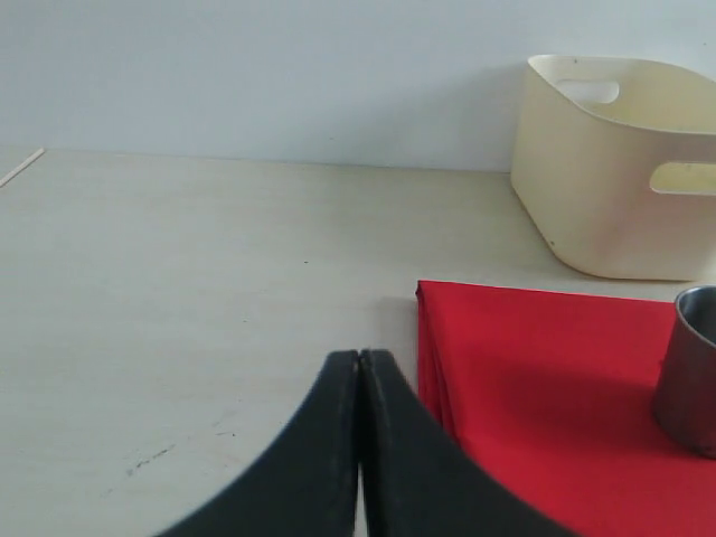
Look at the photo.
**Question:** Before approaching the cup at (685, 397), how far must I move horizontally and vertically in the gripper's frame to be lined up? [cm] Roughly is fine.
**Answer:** right: 18 cm, down: 11 cm

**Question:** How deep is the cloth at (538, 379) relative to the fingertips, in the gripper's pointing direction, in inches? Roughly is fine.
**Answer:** 8 in

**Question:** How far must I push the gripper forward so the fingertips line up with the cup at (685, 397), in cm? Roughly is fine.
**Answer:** 16 cm

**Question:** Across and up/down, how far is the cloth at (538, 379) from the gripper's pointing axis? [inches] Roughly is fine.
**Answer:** right: 4 in, down: 5 in

